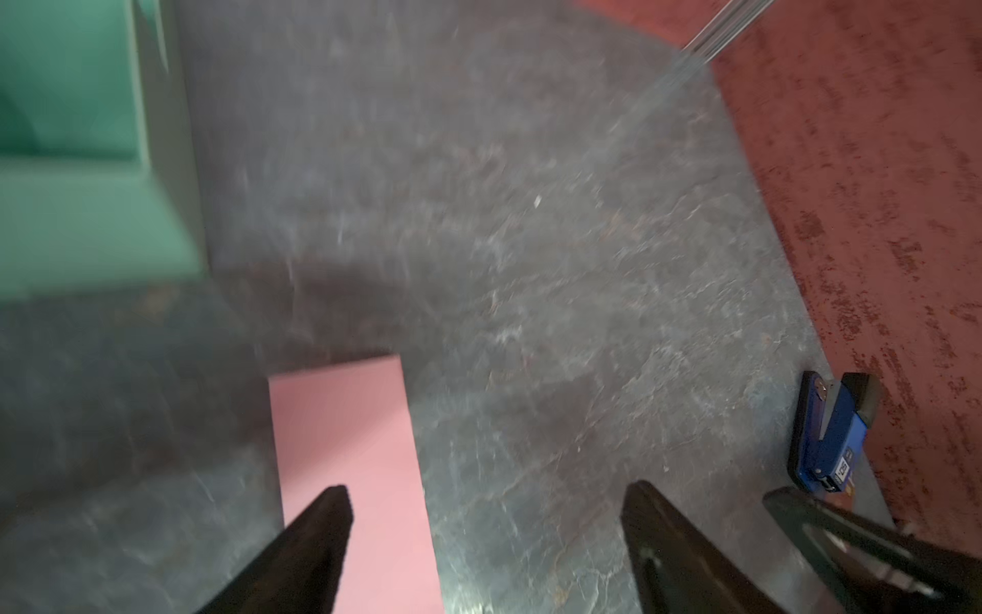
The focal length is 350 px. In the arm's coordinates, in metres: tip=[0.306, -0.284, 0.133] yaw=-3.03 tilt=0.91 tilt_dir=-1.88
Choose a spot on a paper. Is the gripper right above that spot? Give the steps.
Paper: pixel (345, 452)
Where the gripper would land: (389, 465)
Gap right in the picture ≈ -0.025 m
Gap up in the picture ≈ 0.007 m
Picture right, in the arm's axes = (cos(yaw), sin(yaw)) = (cos(-3.03), sin(-3.03)) = (-0.994, -0.111)
Picture up, in the arm's axes = (-sin(yaw), cos(yaw)) = (0.111, -0.994)
Move = gap right * picture right + gap up * picture up = -0.025 * (-0.994, -0.111) + 0.007 * (0.111, -0.994) = (0.026, -0.004) m
Target = tip + move = (0.306, -0.284) + (0.026, -0.004) = (0.332, -0.288) m
Distance to move = sqrt(0.026^2 + (-0.004)^2) = 0.026 m
Lined up (within 0.02 m)? 0.026 >= 0.02, so no
